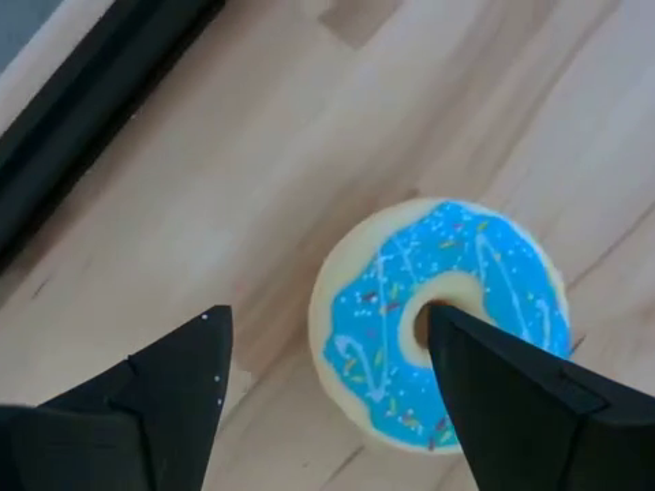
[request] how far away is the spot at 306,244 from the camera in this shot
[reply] Depth: 15.6 cm.
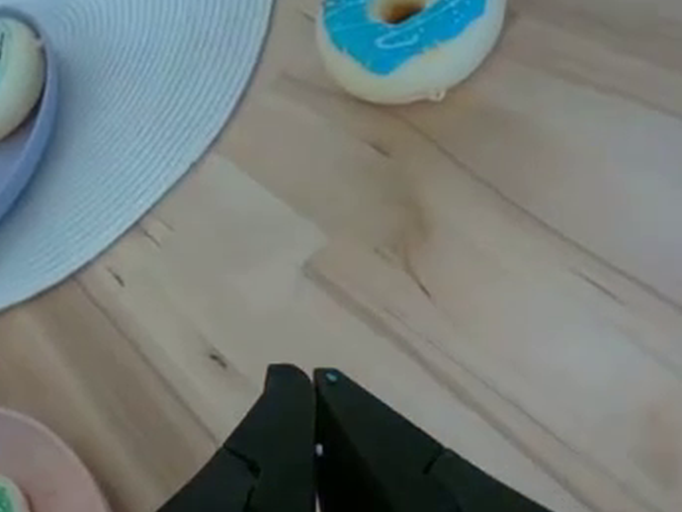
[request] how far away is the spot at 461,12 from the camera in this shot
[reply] Depth: 27.6 cm.
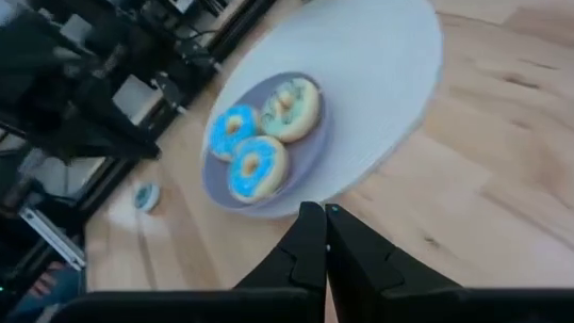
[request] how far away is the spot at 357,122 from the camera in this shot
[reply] Depth: 38.0 cm.
